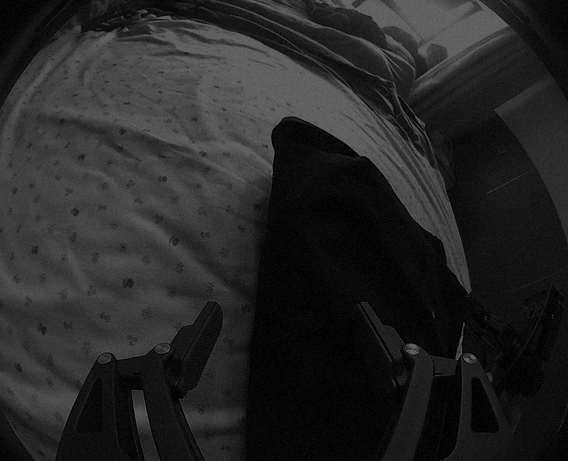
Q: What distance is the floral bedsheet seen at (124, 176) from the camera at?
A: 4.8 inches.
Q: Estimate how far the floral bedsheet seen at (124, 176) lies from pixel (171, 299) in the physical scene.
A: 3.8 inches.
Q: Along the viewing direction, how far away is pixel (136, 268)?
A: 4.4 inches.
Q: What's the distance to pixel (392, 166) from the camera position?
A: 15.9 inches.
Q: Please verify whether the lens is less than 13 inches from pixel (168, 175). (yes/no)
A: Yes.
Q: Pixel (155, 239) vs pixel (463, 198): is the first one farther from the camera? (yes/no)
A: No.
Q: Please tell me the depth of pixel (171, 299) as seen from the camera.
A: 4.6 inches.
